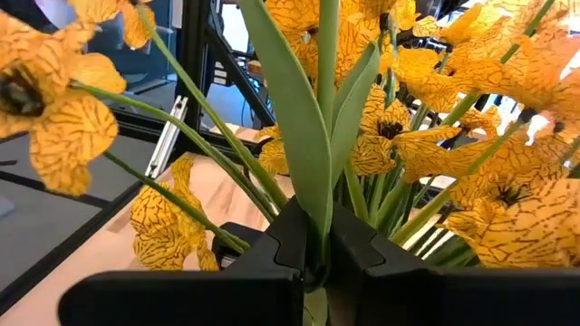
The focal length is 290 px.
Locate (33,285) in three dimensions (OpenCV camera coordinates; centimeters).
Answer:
(-23.6, 11.6, 27.0)

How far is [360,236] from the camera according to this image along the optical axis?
0.07 metres

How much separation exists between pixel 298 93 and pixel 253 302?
59mm

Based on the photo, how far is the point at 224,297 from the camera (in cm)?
3.4

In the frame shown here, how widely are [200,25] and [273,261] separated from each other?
495 mm

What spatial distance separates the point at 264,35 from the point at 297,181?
0.142 ft

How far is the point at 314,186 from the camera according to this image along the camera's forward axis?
0.292 ft

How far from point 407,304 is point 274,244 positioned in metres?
0.03

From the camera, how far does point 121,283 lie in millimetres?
33

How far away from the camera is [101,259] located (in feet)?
1.02

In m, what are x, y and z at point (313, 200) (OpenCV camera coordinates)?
(0.008, 0.012, 0.091)

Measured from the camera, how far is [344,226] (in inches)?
3.13

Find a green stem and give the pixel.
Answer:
(323, 100)

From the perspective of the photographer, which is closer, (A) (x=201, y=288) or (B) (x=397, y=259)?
(A) (x=201, y=288)

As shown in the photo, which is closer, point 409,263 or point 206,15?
point 409,263

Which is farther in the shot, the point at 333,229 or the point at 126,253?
the point at 126,253

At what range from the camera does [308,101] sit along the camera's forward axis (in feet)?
0.26

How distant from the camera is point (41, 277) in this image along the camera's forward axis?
0.908 ft
